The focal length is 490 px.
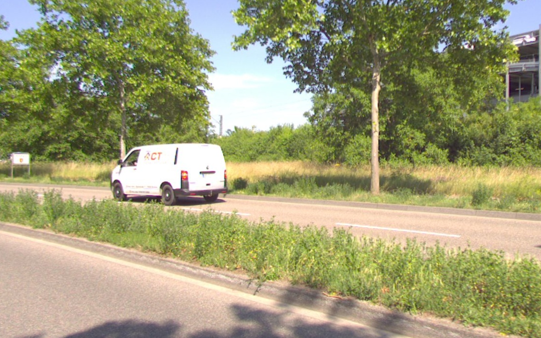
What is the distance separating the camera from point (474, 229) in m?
9.47

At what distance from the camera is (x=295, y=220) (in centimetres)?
1179

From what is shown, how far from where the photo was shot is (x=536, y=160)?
29.6 m

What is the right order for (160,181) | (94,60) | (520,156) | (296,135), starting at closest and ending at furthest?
1. (160,181)
2. (94,60)
3. (520,156)
4. (296,135)

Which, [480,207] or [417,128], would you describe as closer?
[480,207]

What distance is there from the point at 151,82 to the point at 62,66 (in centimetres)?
524

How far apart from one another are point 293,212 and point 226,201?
14.3 feet

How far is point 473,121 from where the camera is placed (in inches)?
1688

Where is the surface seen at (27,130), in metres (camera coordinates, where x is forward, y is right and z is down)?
(50.87, -23.04, -3.66)

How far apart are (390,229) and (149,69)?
19.8m

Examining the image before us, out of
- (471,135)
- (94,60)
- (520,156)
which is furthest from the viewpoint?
(471,135)

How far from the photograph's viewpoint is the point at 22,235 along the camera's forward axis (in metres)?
10.4

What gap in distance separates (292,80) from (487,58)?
7726mm

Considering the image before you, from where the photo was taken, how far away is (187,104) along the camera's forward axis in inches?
1053

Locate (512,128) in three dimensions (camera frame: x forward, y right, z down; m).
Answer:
(34.58, 18.16, -2.93)

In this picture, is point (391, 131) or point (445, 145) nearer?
point (391, 131)

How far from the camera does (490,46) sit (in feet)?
49.5

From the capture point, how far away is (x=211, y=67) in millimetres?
26222

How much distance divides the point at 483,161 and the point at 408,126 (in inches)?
241

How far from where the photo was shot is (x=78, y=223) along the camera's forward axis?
33.2 feet

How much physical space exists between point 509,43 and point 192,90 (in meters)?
15.4

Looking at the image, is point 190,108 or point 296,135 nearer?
point 190,108

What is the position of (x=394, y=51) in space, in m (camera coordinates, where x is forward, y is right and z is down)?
(16.16, 4.25, -3.90)
